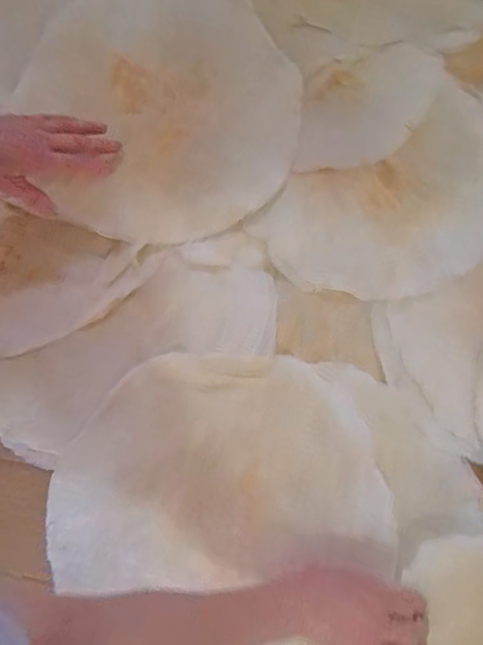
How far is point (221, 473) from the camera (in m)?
0.436
